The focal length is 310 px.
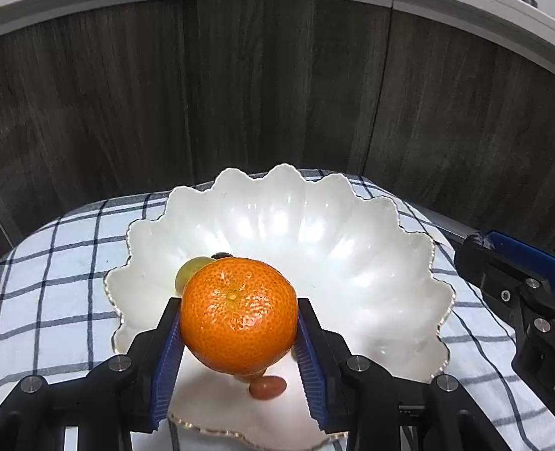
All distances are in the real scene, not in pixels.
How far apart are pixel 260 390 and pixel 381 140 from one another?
1.368 ft

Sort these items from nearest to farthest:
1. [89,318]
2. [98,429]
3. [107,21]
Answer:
[98,429]
[89,318]
[107,21]

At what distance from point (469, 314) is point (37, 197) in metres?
0.592

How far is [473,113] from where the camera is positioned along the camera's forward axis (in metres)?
0.371

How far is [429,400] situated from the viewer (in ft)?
0.218

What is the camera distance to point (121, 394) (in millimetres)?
62

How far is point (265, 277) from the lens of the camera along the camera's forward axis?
0.353 feet

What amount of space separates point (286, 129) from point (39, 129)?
0.413m

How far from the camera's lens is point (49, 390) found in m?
0.058

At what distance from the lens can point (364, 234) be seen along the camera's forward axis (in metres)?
0.323

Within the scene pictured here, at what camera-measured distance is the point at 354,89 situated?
443 mm

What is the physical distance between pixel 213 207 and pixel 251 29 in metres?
0.341

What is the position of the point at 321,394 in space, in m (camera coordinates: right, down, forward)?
(0.013, 0.046, 0.075)

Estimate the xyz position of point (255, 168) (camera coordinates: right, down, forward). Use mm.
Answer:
(-45, -117, 631)

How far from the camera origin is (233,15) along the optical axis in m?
0.441

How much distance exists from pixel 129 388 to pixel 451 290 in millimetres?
243

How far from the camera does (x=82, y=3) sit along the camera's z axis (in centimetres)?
29.0

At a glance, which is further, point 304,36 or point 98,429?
point 304,36

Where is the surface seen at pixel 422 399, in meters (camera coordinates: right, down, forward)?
(0.042, 0.048, 0.070)

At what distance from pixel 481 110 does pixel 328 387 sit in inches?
18.21

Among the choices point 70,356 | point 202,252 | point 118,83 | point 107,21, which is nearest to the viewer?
point 70,356

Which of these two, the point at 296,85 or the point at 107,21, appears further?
the point at 296,85

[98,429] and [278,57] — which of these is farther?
[278,57]
